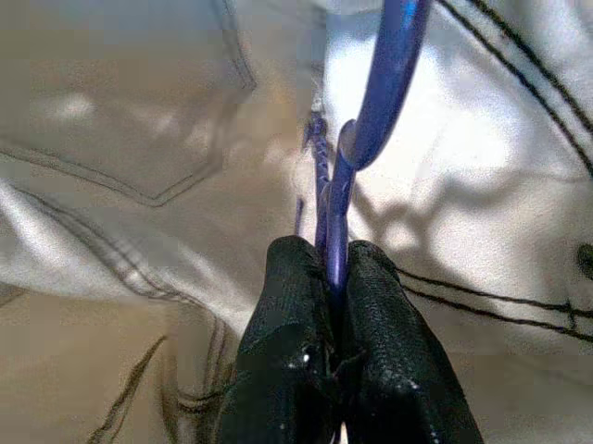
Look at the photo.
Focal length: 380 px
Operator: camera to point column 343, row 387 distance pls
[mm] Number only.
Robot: 63
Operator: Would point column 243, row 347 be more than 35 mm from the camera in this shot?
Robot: Yep
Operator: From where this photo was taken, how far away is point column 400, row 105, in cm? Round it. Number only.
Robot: 6
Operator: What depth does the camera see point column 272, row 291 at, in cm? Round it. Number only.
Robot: 7
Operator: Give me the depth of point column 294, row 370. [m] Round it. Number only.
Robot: 0.06
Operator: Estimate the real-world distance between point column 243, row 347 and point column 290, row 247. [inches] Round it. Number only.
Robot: 1
